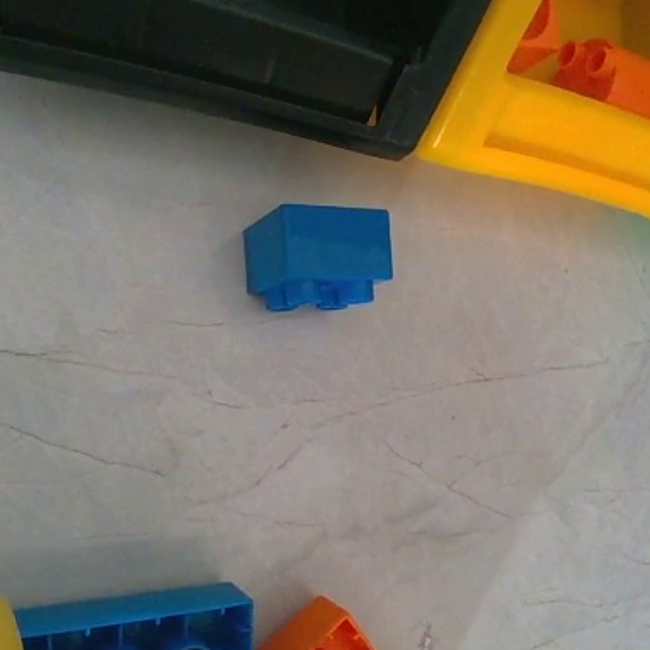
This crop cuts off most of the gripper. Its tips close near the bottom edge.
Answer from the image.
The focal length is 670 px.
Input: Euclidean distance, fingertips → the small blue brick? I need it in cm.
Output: about 10.4 centimeters
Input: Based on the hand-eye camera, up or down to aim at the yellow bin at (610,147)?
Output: up
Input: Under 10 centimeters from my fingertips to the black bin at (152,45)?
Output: nope
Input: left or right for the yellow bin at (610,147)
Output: right
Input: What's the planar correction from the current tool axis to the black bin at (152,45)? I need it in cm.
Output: left by 4.4 centimeters, up by 7.4 centimeters
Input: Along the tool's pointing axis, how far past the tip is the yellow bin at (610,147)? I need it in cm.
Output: about 14.7 centimeters
